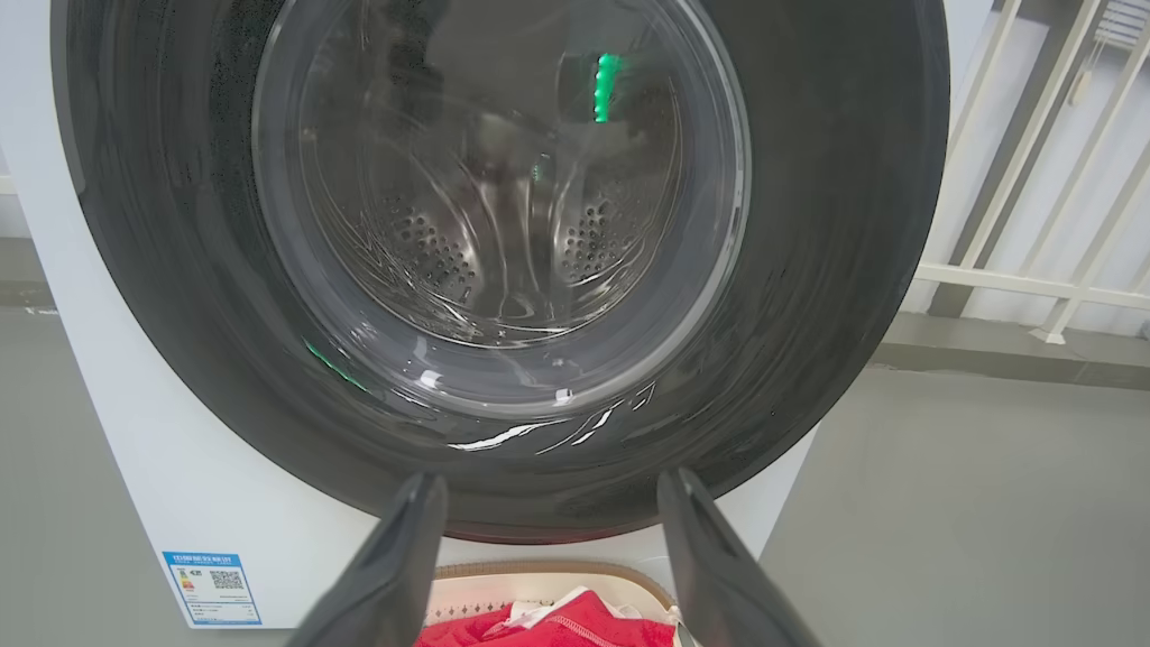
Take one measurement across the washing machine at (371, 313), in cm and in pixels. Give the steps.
Physical span ≈ 52.9 cm
Edge pixels: (60, 313), (892, 313)
Span in pixels = 892 - 60 = 832 px
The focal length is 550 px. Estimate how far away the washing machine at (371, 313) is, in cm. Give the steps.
Depth = focal length · physical span / span in pixels = 550 · 52.9 / 832 = 35.0 cm
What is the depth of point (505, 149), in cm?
35.2
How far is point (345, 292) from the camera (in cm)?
38.1
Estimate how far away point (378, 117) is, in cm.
33.4
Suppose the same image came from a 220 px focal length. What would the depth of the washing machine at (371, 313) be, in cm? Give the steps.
Depth = focal length · physical span / span in pixels = 220 · 52.9 / 832 = 14.0 cm
